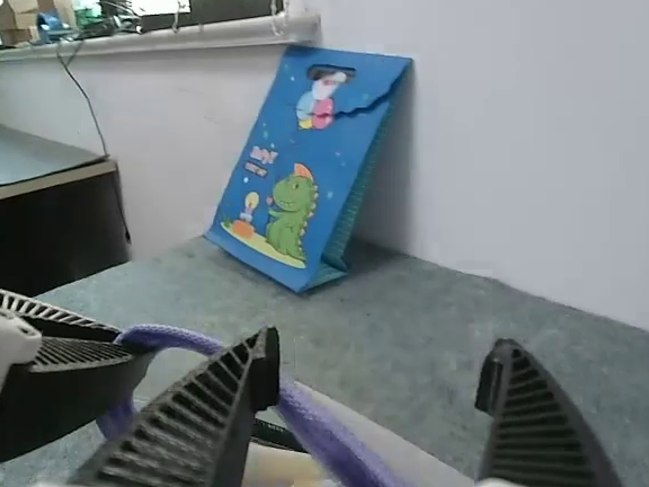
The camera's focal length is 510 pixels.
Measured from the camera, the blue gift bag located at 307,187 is 555mm away.
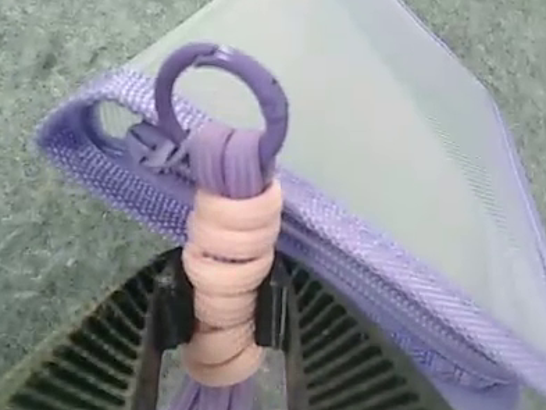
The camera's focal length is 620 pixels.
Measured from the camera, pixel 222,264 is 118mm away.
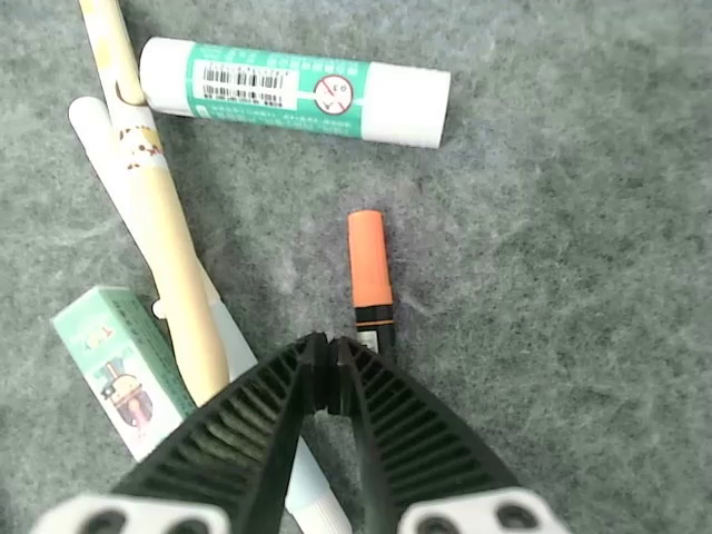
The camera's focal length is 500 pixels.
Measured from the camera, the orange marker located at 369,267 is 140mm away.
